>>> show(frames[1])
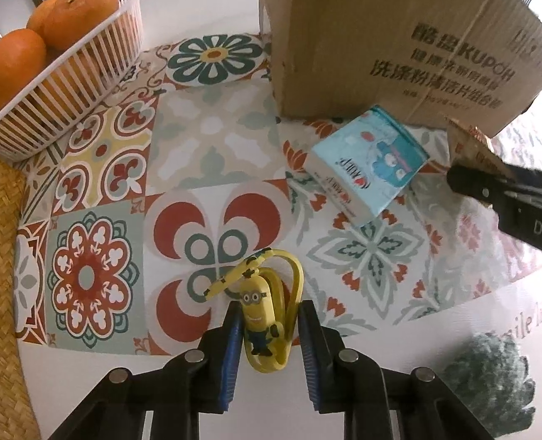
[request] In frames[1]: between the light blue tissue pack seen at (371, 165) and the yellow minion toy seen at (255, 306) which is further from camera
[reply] The light blue tissue pack.
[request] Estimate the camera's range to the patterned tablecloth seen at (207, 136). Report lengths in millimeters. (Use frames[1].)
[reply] ~171 millimeters.
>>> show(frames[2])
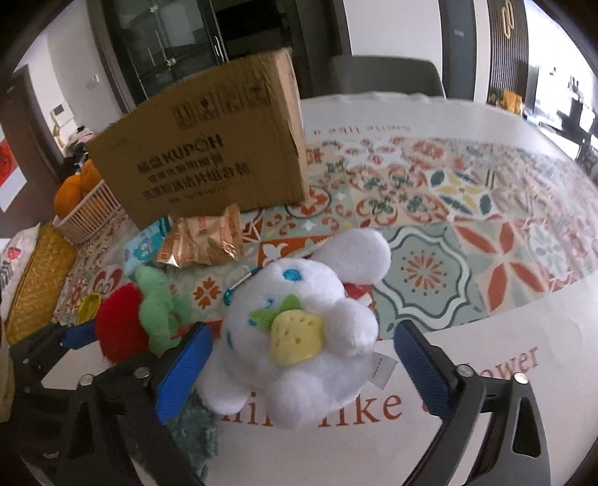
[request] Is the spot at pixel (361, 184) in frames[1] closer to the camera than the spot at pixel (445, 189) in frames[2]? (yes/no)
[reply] Yes.
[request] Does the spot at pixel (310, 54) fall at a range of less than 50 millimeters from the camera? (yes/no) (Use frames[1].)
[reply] No.
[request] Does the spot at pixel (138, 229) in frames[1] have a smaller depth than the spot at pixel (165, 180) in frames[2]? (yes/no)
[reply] Yes.
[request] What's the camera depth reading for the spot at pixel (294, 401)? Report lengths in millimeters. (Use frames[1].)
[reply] ~116 millimeters.
